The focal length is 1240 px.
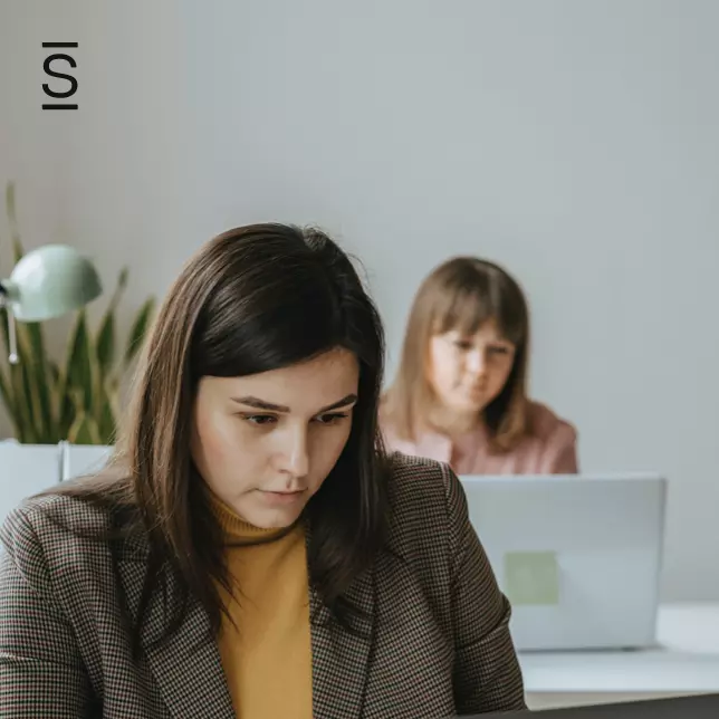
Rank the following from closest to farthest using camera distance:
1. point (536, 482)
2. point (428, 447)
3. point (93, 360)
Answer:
point (536, 482) < point (428, 447) < point (93, 360)

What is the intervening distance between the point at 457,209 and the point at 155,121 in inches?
42.2

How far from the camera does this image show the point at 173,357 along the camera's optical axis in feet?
4.14

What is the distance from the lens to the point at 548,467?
3172 mm

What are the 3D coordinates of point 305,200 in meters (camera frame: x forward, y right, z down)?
(4.27, -0.19, -0.55)

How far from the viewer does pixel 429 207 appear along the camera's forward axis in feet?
14.1

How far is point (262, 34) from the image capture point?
166 inches

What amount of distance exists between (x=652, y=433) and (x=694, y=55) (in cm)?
133

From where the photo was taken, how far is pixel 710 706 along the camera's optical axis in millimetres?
727

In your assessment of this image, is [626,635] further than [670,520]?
No

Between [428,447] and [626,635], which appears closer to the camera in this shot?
[626,635]

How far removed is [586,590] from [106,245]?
8.17 feet

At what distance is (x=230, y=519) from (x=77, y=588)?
195mm

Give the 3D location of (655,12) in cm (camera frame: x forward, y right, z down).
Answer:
(430, 103, -120)

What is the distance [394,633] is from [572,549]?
0.87 metres

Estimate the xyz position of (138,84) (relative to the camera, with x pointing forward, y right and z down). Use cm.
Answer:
(420, -75, -93)

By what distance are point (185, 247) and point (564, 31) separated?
1501 millimetres

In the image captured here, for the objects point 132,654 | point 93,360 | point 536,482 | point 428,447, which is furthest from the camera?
point 93,360

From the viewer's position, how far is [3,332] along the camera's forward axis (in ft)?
13.2

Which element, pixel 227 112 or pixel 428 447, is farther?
pixel 227 112

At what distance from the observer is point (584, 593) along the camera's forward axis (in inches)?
87.0

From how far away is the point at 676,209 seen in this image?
4348mm

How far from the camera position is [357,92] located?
4.24m
